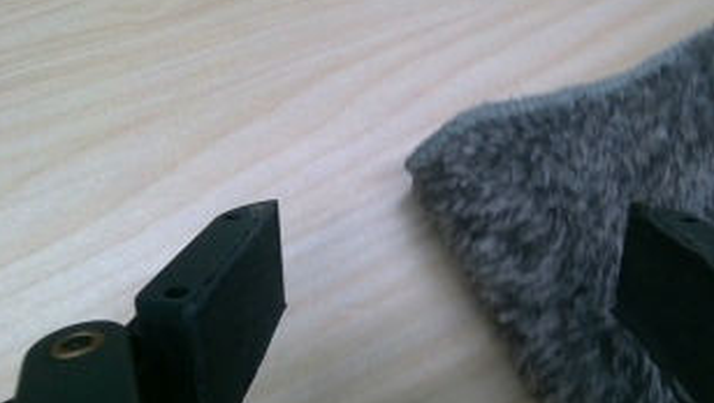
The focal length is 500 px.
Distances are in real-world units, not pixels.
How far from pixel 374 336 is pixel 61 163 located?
0.102 m

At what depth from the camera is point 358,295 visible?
13.2 cm

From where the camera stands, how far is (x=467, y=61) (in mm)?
170

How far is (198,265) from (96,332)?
0.015 meters

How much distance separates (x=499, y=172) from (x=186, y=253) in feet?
0.266

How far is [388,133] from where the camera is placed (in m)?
0.156

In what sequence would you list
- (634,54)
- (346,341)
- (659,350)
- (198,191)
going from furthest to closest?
(634,54) → (198,191) → (346,341) → (659,350)

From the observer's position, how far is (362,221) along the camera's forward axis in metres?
0.142

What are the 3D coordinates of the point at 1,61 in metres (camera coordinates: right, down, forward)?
(-0.111, -0.044, 0.170)

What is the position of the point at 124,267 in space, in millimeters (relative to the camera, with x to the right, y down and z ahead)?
(-60, 17, 136)

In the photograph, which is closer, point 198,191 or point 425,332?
point 425,332

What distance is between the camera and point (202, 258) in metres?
0.076

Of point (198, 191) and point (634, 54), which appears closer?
point (198, 191)

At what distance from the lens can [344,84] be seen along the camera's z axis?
165 millimetres

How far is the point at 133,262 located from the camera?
13.7cm

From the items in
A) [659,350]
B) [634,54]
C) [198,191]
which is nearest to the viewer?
[659,350]

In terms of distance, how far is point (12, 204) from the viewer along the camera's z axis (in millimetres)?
145

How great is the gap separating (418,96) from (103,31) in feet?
0.350

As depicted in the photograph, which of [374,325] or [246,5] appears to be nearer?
[374,325]

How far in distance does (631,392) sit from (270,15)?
0.526 feet

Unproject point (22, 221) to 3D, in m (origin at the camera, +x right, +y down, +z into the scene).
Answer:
(-0.088, 0.005, 0.143)

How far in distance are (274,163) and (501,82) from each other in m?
0.080

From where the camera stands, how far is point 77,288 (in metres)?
0.134
